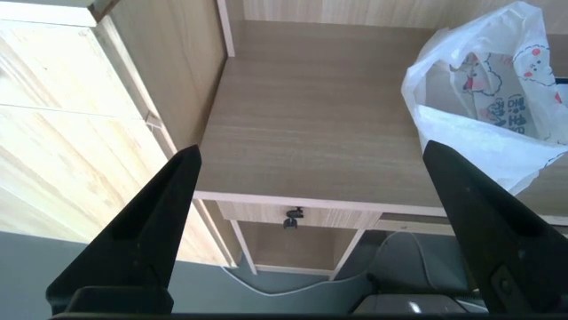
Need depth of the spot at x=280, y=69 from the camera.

61.1 centimetres.

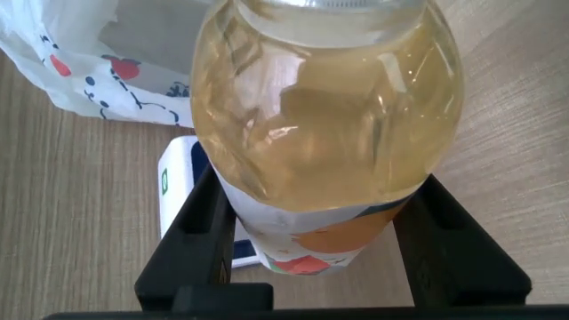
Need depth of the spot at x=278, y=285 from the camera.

24.4 centimetres.

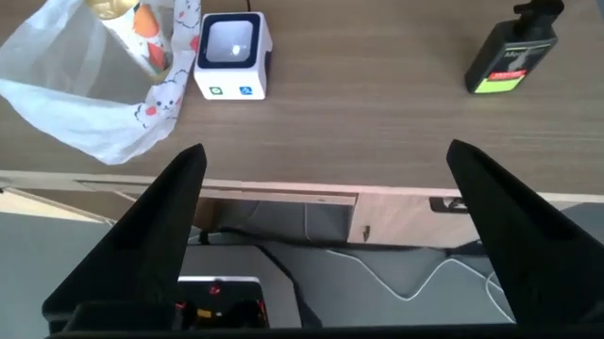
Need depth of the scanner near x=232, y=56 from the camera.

42.9 centimetres.

